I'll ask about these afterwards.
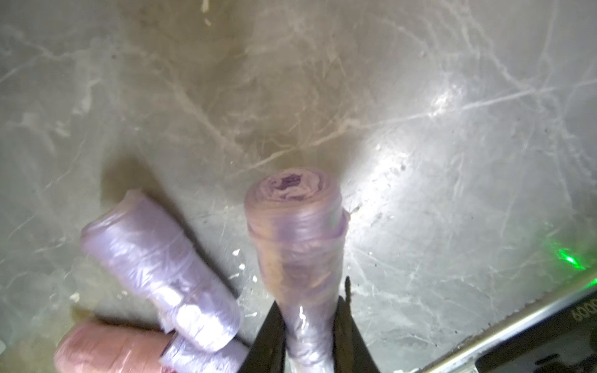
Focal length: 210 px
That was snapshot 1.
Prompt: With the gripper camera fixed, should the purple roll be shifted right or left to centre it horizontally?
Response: right

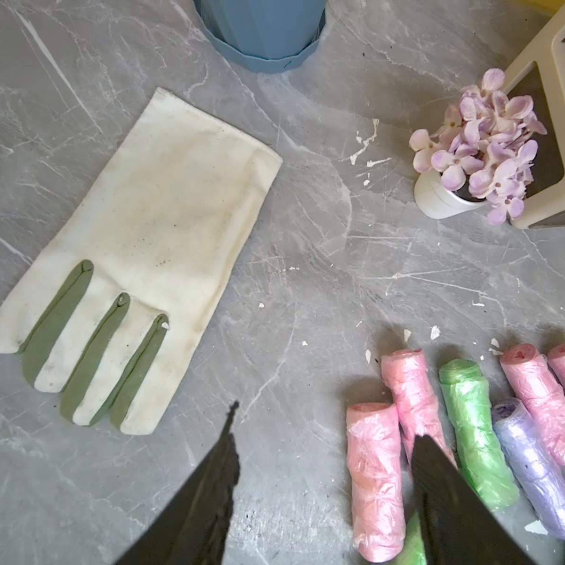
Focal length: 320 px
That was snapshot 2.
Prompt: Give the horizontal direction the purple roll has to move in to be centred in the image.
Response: left

